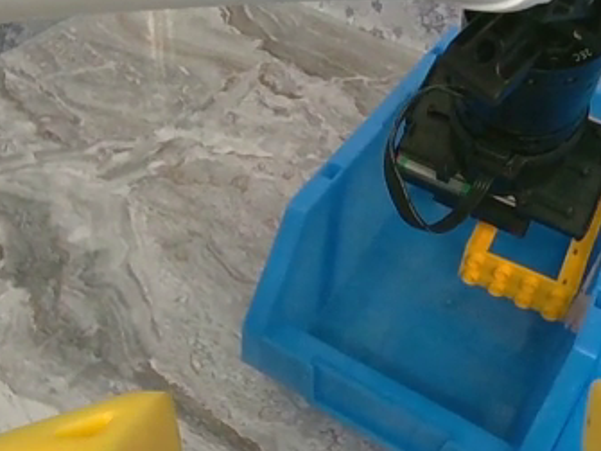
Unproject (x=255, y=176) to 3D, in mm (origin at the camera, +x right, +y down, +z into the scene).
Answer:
(-31, -35, 500)

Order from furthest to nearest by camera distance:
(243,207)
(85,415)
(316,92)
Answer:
(316,92) > (243,207) > (85,415)

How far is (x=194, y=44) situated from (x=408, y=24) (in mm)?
196

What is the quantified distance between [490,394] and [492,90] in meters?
0.218

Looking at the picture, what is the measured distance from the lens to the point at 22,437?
8.3 cm

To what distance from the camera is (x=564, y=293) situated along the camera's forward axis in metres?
0.364

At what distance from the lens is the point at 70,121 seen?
20.66 inches

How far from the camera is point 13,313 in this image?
16.30 inches

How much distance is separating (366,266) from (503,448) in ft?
0.517

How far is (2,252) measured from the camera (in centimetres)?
44.2

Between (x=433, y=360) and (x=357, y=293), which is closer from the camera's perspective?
(x=433, y=360)

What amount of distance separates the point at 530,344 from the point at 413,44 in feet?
1.093

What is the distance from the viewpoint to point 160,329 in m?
0.413

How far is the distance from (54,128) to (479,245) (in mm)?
318

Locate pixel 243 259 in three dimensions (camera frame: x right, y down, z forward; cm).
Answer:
(-3.5, 2.1, 45.1)

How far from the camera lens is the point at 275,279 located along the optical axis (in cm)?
34.2

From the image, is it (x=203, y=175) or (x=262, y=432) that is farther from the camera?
(x=203, y=175)

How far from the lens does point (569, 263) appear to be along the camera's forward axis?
1.186 feet

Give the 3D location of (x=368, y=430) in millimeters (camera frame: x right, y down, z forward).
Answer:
(34, 99, 349)

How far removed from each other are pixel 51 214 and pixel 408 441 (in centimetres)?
26.7

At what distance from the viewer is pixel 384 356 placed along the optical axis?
406 mm

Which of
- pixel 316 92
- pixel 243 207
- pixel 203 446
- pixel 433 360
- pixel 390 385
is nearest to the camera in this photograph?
pixel 390 385

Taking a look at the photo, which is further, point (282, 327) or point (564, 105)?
point (282, 327)
